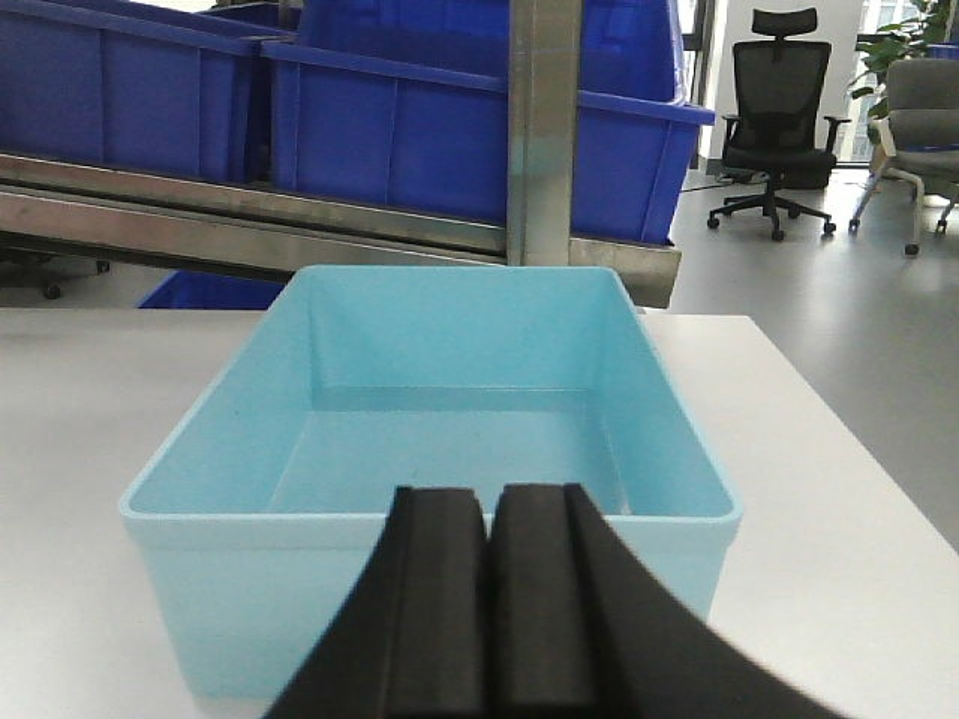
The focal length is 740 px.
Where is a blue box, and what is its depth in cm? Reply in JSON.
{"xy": [450, 397], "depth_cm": 56.2}
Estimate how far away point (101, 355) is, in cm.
63.5
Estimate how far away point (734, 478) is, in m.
0.49
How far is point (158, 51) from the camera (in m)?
0.72
